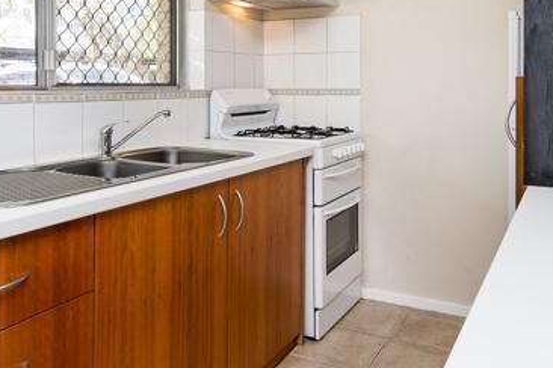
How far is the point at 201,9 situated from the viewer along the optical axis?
8.66 ft

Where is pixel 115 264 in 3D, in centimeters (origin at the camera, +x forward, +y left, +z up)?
(153, 42, -20)

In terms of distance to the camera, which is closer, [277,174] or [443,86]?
[277,174]

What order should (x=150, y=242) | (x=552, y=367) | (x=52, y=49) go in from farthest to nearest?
(x=52, y=49) → (x=150, y=242) → (x=552, y=367)

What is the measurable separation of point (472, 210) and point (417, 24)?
3.22ft

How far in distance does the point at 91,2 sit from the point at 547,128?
1802 mm

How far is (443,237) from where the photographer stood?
288 cm

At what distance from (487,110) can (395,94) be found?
1.56ft

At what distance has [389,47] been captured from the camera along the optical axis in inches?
112

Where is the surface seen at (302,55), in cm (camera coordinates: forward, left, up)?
(308, -16, 75)

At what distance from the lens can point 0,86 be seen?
1914mm

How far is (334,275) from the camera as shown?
9.04ft

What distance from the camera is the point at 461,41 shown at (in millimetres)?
2660

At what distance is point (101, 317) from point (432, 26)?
2080 millimetres

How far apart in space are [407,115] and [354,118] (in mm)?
295

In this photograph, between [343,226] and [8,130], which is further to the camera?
[343,226]

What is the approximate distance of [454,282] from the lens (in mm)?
2897

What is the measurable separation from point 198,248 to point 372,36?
5.35 ft

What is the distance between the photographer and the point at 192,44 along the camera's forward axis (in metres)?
2.68

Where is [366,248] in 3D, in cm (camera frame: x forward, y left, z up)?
(310, -50, -33)

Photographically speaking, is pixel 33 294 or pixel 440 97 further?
pixel 440 97

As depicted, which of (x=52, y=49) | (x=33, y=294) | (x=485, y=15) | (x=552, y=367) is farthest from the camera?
(x=485, y=15)

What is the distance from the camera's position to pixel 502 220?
2.73m
